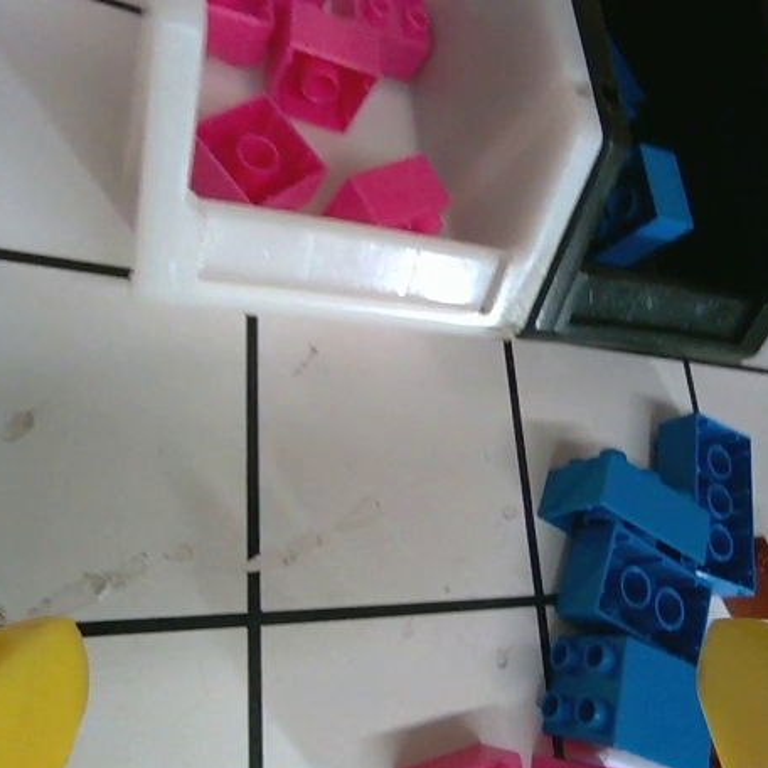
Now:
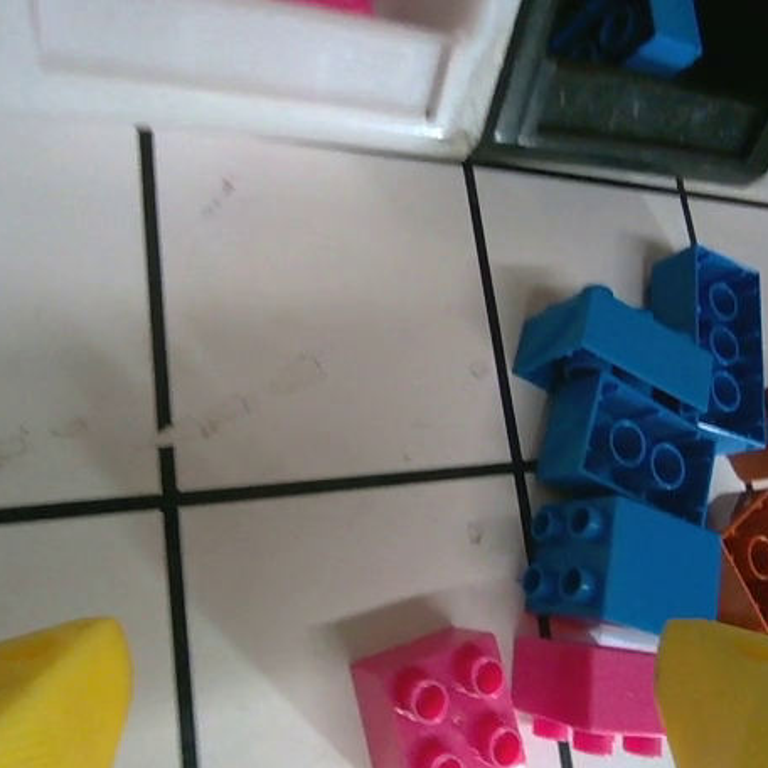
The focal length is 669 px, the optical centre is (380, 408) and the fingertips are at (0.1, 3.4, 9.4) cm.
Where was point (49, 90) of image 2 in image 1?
[199, 292]
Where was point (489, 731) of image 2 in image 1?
out of view
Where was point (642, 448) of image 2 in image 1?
[648, 592]
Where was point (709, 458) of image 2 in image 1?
[706, 603]
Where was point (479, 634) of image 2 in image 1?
[505, 752]
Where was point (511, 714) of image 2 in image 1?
out of view
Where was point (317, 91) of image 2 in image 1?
[399, 294]
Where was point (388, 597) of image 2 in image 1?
[427, 713]
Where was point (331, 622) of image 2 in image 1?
[379, 734]
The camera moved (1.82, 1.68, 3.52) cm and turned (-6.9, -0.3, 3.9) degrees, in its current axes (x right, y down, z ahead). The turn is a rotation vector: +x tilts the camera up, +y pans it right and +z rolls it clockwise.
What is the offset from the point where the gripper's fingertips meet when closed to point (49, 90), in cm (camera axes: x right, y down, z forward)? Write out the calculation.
Match in image 1: (199, 292)
Lens distortion: small
Without the rotation = (199, 292) rotated by (6.9, 0.3, -3.9) degrees = (187, 220)
Disparity in x = 187 - 49 = 138 px
Pixels from centre = 187 - 380 = -193 px
Depth = (focal length * move right - pixels from centre * move ahead) / disparity = (669 * 1.82 - (-193) * 3.52) / 138 = (1217.58 - (-679.36)) / 138 = 1896.94 / 138 = 13.7 cm
Right of the camera ~ -6.8 cm
Down from the camera ~ -6.7 cm
From the fingertips = (right, down, depth) - fingertips = (-6.8, -6.7, 13.7) - (0.1, 3.4, 9.4) = (-6.9, -10.1, 4.3) cm
Would the fingertips close on that exact spot? no
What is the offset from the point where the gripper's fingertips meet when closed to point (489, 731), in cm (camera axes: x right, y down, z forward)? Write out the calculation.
Match in image 1: out of view, so can't triangulate
Estimated depth ~ 15.1 cm
Right of the camera = (x - centre x) * depth / focal length = (489 - 380) * 15.1 / 669 = 2.5 cm
Down from the camera = (y - centre y) * depth / focal length = (731 - 408) * 15.1 / 669 = 7.3 cm
From the fingertips = (right, down, depth) - fingertips = (2.5, 7.3, 15.1) - (0.1, 3.4, 9.4) = (2.4, 3.9, 5.7) cm
Would the fingertips close on that exact spot? no
